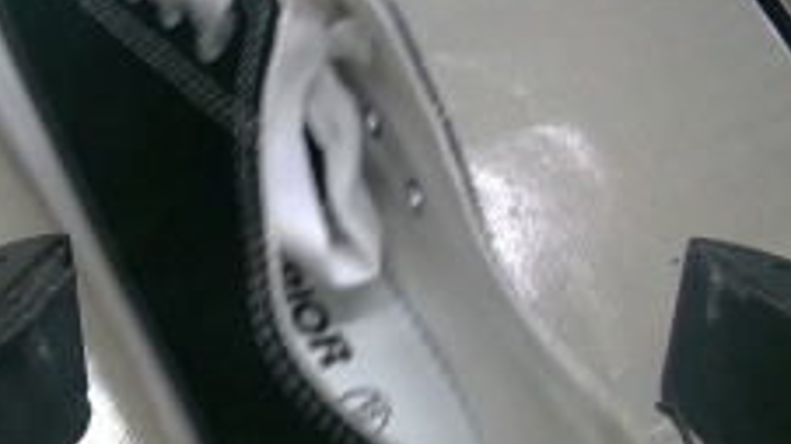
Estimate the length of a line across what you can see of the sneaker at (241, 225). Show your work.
Physical span ≈ 7.7 cm
Opposite edges: (103, 302), (443, 115)
Span in pixels = √((443 − 103)² + (302 − 115)²) = 388 px
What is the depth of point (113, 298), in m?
0.154
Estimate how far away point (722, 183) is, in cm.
26.0
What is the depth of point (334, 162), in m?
0.160
